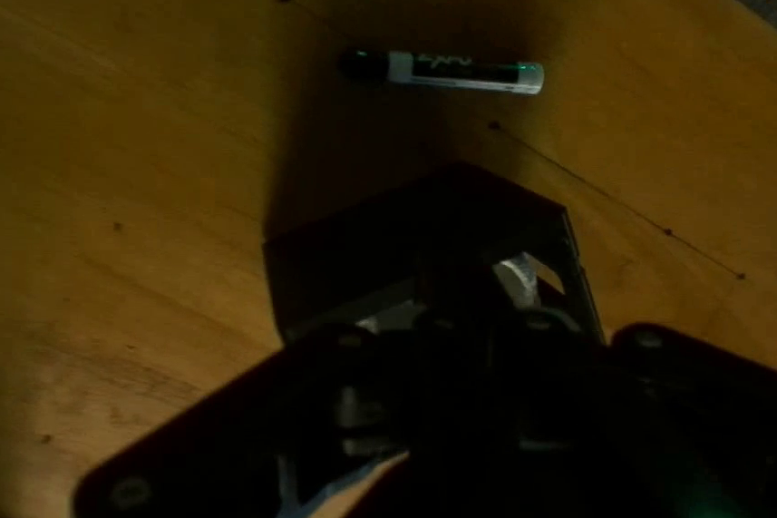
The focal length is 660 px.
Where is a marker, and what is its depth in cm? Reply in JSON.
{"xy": [397, 66], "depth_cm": 37.8}
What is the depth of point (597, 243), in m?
0.438
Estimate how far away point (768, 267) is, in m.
0.461
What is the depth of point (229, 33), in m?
0.375
